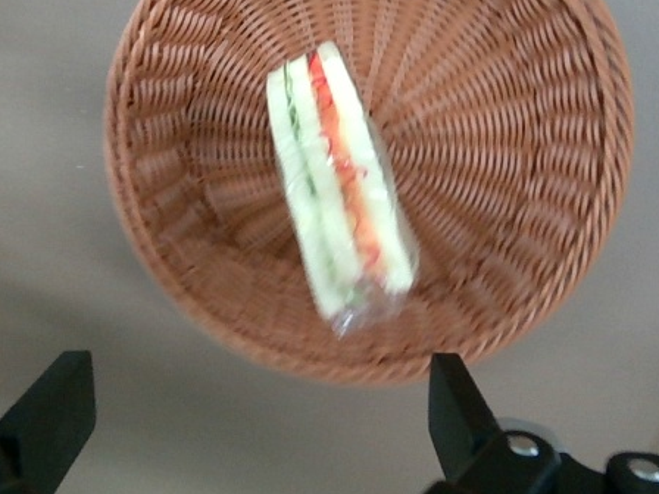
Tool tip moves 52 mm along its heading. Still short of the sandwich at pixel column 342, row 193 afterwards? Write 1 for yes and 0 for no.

1

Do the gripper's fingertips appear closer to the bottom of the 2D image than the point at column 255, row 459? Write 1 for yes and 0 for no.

0.

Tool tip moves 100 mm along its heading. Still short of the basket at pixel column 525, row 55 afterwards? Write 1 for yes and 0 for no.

1

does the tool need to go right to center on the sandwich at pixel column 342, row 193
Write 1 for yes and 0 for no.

1

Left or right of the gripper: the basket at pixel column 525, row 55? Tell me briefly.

Right for the basket at pixel column 525, row 55.

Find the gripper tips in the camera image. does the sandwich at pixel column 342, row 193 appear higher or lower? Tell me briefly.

The sandwich at pixel column 342, row 193 is higher in the camera image.

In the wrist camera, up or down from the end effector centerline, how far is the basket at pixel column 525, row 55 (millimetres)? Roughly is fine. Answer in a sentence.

Offset is 95 mm up.

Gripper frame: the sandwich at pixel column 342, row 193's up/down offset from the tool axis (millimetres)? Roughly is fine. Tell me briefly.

25 mm up in the tool frame.

